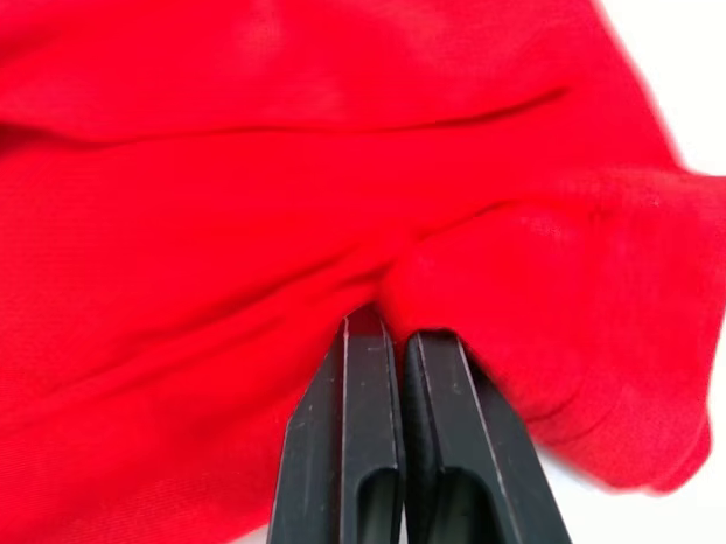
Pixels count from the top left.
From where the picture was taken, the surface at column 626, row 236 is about 9.3 cm away.
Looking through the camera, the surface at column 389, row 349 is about 7.2 cm away.
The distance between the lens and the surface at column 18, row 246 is 8.9 cm.
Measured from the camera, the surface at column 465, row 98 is 10.0 cm away.
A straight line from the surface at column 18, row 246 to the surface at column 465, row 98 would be 9.7 cm long.
